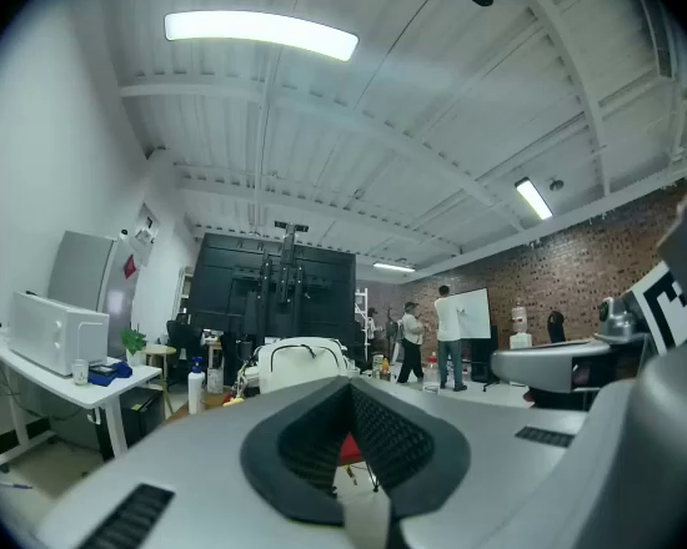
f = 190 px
From where this photo was taken, how far away is the surface at [426, 252]? I need it in m. Format: JSON

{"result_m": 4.84}

The surface at [172, 290] from the bag near [301, 357], distance? I need it in m. Format: JSON

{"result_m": 3.51}

i need the depth for the bag near [301, 357]
I need it in m. Format: JSON

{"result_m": 0.64}

Is the surface at [240, 132] more remote from the camera than the surface at [172, 290]? Format: JSON

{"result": false}

Estimate the distance between the camera and the surface at [414, 238]. I need it in m. Format: JSON

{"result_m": 3.81}

